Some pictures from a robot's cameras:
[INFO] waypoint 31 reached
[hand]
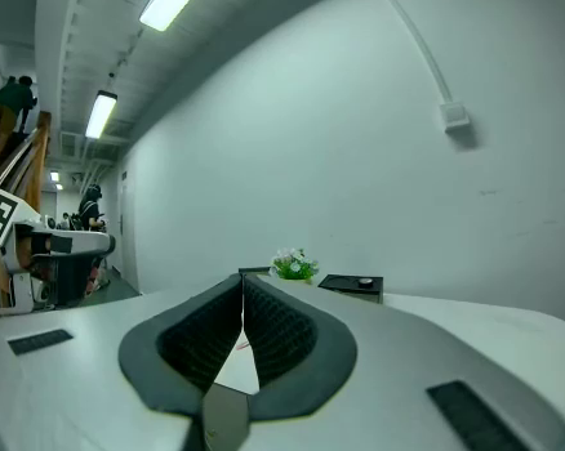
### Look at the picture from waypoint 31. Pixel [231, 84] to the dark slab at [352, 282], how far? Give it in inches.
52.1 in

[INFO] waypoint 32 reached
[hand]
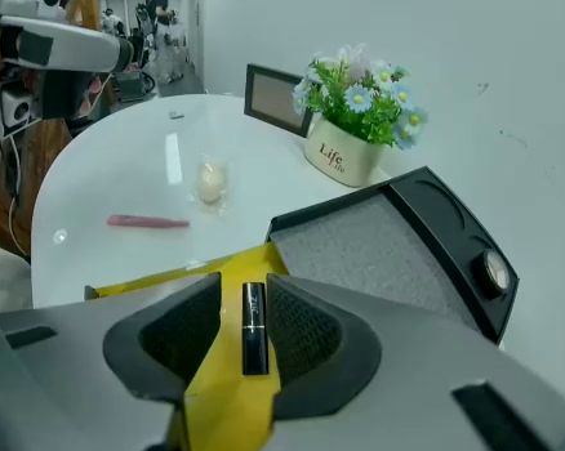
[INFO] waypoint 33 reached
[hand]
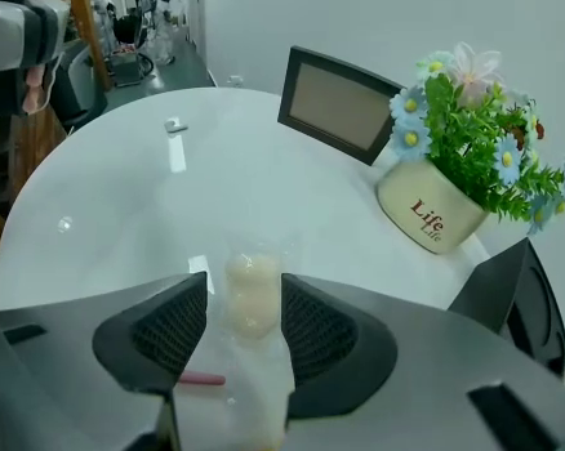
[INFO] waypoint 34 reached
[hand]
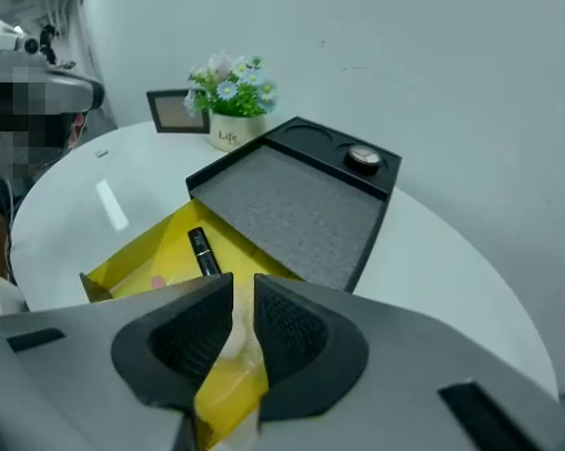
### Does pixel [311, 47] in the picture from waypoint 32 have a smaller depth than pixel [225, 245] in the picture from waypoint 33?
no

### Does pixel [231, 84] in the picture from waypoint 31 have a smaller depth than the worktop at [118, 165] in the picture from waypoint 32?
no

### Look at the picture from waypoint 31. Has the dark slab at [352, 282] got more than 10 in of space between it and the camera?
yes

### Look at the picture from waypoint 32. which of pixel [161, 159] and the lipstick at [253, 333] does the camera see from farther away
pixel [161, 159]

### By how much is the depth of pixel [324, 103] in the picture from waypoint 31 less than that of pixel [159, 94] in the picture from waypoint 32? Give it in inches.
43.4 in

